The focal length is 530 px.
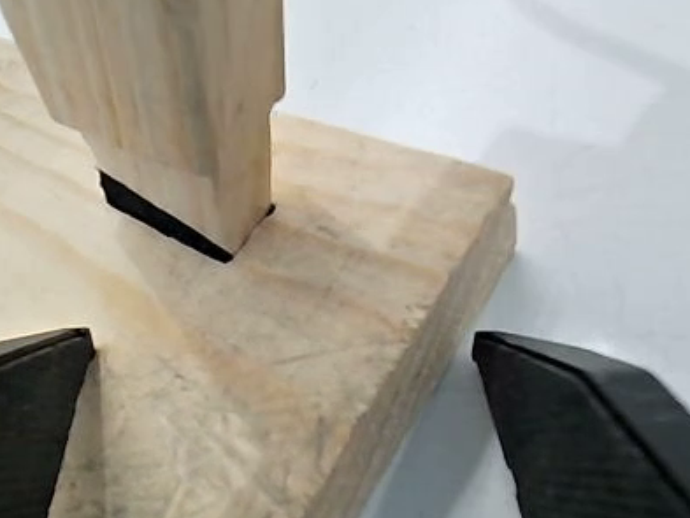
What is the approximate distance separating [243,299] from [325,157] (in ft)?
0.106

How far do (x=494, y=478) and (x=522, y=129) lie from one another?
7.3 cm

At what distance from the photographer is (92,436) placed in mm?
84

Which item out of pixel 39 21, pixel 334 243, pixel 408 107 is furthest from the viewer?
pixel 408 107

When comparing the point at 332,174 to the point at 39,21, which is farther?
the point at 332,174

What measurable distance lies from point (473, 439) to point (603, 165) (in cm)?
6.0

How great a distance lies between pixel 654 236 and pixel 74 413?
0.108 meters

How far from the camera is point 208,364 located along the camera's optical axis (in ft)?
0.284

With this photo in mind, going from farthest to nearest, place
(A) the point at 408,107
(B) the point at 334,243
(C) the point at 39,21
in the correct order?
(A) the point at 408,107
(B) the point at 334,243
(C) the point at 39,21

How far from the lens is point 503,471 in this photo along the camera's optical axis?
0.090 metres

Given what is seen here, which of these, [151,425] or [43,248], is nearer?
[151,425]

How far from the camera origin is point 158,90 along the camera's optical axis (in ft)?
0.238

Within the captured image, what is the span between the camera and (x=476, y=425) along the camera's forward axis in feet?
0.313

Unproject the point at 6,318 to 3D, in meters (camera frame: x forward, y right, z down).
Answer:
(0.103, -0.071, 0.012)

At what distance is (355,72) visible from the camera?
0.477 ft

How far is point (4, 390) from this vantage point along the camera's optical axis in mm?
66

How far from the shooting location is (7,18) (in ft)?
0.251

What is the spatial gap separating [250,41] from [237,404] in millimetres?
53

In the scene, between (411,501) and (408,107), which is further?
(408,107)

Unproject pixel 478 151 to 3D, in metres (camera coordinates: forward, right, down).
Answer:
(0.124, 0.029, -0.023)

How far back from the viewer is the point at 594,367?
0.234 feet

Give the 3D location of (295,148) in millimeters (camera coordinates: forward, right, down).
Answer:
(107, -10, -22)

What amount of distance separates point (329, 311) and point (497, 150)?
59 millimetres
